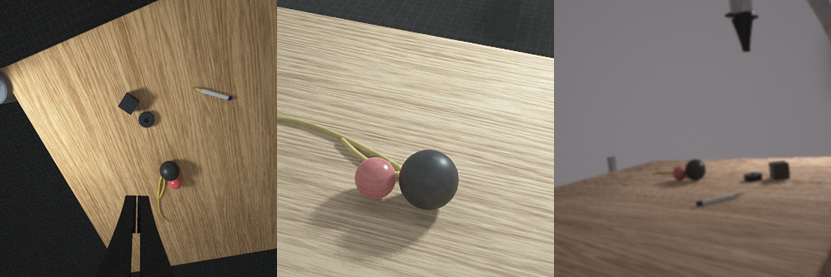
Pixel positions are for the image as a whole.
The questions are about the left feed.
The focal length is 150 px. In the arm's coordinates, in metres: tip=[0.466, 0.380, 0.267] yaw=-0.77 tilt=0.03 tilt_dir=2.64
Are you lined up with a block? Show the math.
Block: at (128, 103)
Going straight down, the gripper lands at: (142, 115)
Error right in the image ~ -0.033 m
Error up in the image ~ 0.034 m
Image right, in the arm's axes = (cos(yaw), sin(yaw)) = (cos(-0.77), sin(-0.77)) = (0.718, -0.696)
Image up, in the arm's axes = (-sin(yaw), cos(yaw)) = (0.696, 0.718)
Move = error right * image right + error up * image up = -0.033 * (0.718, -0.696) + 0.034 * (0.696, 0.718) = (0.000, 0.047) m
Target = tip + move = (0.466, 0.380) + (0.000, 0.047) = (0.466, 0.427) m
Distance to move = sqrt(0.000**2 + 0.047**2) = 0.047 m
Lined up (within 0.02 m)? 0.047 >= 0.02, so no
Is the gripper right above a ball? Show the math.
Ball: at (169, 170)
Going straight down, the gripper lands at: (142, 115)
Error right in the image ~ 0.078 m
Error up in the image ~ -0.138 m
Image right, in the arm's axes = (cos(yaw), sin(yaw)) = (cos(-0.77), sin(-0.77)) = (0.718, -0.696)
Image up, in the arm's axes = (-sin(yaw), cos(yaw)) = (0.696, 0.718)
Move = error right * image right + error up * image up = 0.078 * (0.718, -0.696) + (-0.138) * (0.696, 0.718) = (-0.040, -0.153) m
Target = tip + move = (0.466, 0.380) + (-0.040, -0.153) = (0.426, 0.227) m
Distance to move = sqrt((-0.040)**2 + (-0.153)**2) = 0.158 m
Lined up (within 0.02 m)? 0.158 >= 0.02, so no
